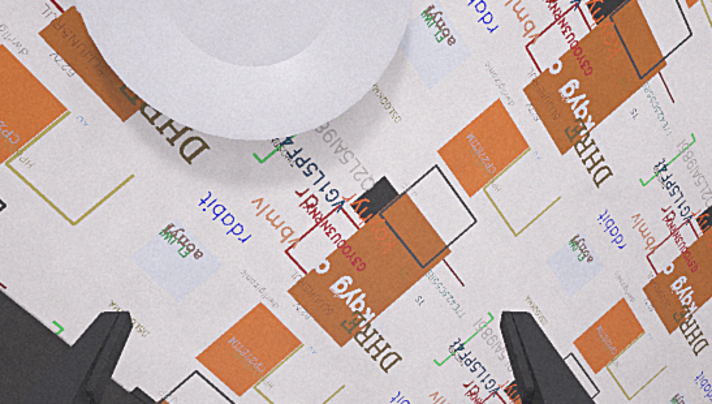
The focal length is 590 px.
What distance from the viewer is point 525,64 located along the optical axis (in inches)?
13.64

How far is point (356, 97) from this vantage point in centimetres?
30.1

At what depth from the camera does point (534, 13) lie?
0.339 metres

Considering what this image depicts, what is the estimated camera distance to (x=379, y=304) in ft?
1.197

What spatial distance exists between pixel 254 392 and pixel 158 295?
3.39 inches

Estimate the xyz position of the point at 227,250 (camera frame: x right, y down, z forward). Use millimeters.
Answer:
(-71, 27, 326)

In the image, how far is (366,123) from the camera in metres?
0.328

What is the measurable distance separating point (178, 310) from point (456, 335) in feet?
0.578

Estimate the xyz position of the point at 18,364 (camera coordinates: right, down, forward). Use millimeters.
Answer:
(-587, 282, 1035)

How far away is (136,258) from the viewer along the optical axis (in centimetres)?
31.2

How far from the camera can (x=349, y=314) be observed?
1.183 feet

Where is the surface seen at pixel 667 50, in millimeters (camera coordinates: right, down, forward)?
(196, -96, 373)

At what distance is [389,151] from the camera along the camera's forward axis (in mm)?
337

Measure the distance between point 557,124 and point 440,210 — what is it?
91 mm

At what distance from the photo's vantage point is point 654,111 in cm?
38.4
